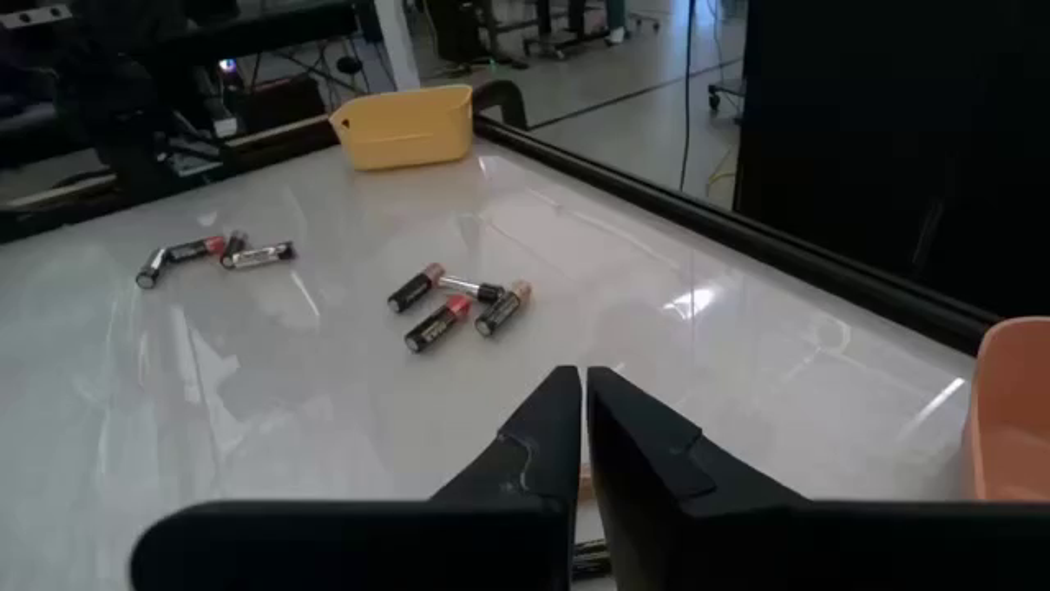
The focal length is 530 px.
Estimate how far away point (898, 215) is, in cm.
141.5
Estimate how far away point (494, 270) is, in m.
0.405
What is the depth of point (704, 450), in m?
0.070
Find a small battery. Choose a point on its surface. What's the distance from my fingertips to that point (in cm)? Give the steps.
Where the fingertips would meet: at (580, 388), depth ~ 10.9 cm
Small battery: at (432, 329), depth ~ 33.6 cm
Ahead = object depth - fingertip depth = 33.6 - 10.9 = 22.7 cm
Right of the fingertips ~ -7.2 cm
Down from the fingertips ~ 0.1 cm
Total distance = sqrt(ahead**2 + right**2 + down**2) = sqrt(22.7**2 + (-7.2)**2 + 0.1**2) = 23.8 cm
